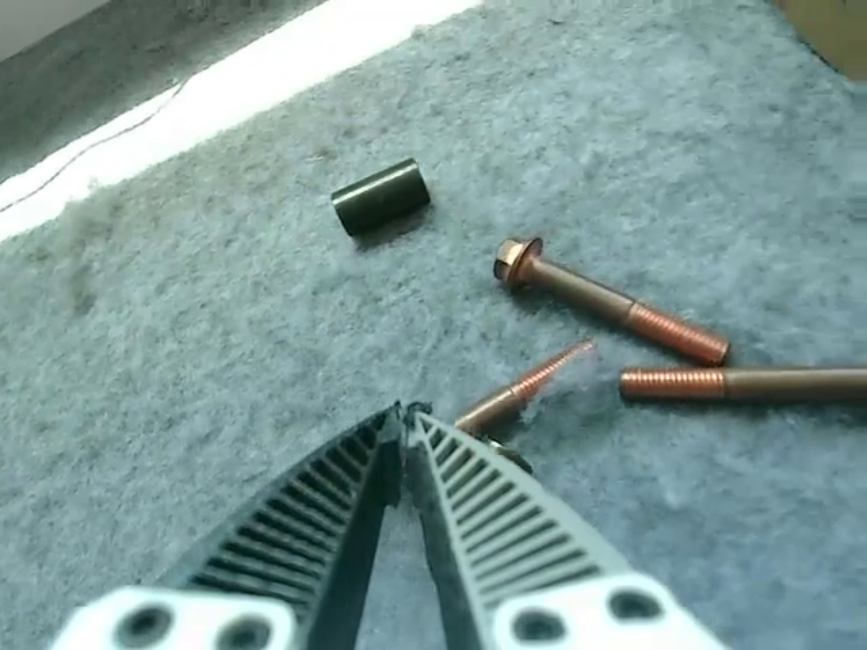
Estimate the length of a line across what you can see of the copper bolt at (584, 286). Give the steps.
True size ≈ 7.3 cm
Opposite edges: (498, 252), (727, 343)
Size in pixels = √((727 − 498)² + (343 − 252)²) = 246 px
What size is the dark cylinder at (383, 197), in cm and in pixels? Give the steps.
True size ≈ 3.4 cm
Opposite edges: (338, 218), (423, 180)
Size in pixels = √((423 − 338)² + (218 − 180)²) = 93 px
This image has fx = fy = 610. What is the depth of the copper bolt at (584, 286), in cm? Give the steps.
Distance = focal length × true size ÷ size in pixels = 610 × 7.3 ÷ 246 = 18.1 cm
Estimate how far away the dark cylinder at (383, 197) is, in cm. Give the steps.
Distance = focal length × true size ÷ size in pixels = 610 × 3.4 ÷ 93 = 22.3 cm
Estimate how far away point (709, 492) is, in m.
0.164
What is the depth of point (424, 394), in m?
0.199
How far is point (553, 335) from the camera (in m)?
0.196
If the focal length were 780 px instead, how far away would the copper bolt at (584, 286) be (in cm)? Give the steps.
Distance = focal length × true size ÷ size in pixels = 780 × 7.3 ÷ 246 = 23.1 cm
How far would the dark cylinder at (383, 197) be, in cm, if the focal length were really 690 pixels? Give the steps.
Distance = focal length × true size ÷ size in pixels = 690 × 3.4 ÷ 93 = 25.2 cm
